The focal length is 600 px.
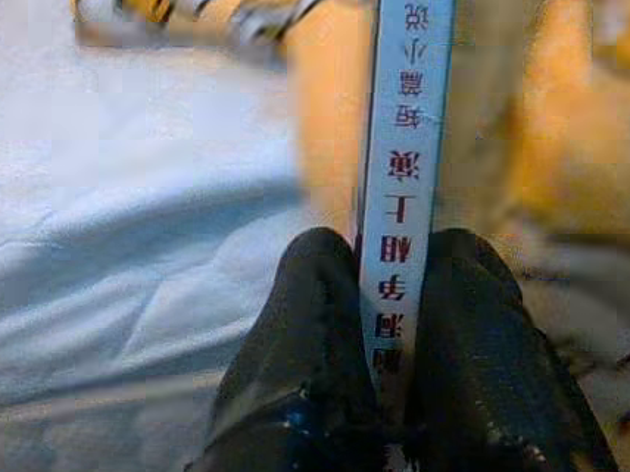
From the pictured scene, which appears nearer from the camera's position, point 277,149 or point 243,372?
point 243,372

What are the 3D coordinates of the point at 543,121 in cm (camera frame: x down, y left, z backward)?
(-5.7, -11.4, -29.2)

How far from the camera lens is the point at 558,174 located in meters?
0.28

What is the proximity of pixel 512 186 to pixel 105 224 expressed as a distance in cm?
24.2

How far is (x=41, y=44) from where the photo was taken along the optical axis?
2.098 ft

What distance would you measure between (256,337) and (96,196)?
0.35 metres

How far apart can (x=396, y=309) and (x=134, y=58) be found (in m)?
0.53

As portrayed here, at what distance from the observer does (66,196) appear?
0.41 meters

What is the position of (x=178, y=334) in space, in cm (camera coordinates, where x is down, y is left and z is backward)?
(6.3, 8.7, -38.9)

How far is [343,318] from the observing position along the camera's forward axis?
2.76 inches

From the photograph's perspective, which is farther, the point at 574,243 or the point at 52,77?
the point at 52,77

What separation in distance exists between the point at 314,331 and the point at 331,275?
0.42 inches

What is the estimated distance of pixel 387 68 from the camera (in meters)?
0.07

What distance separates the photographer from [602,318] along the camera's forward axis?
0.30 m

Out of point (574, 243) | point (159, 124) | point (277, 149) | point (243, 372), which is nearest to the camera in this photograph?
point (243, 372)

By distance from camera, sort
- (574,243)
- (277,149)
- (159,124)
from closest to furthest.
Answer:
(574,243) < (277,149) < (159,124)

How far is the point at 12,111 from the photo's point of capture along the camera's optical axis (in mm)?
546

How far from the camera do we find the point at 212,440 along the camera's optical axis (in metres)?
0.07

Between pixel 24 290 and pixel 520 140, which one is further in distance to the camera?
pixel 24 290

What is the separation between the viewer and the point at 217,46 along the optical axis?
480 mm

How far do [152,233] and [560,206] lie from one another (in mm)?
237

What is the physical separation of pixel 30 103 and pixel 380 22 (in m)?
0.56

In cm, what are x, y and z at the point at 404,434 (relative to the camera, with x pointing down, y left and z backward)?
(2.4, -1.1, -7.2)
